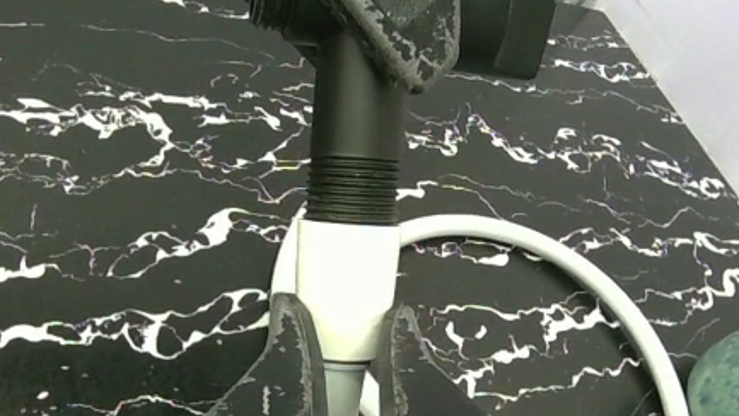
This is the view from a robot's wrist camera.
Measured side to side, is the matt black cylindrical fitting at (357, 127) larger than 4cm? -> No
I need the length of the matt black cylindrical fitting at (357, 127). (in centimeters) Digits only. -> 3.3
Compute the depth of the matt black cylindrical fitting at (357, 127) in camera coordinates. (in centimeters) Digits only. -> 13.2
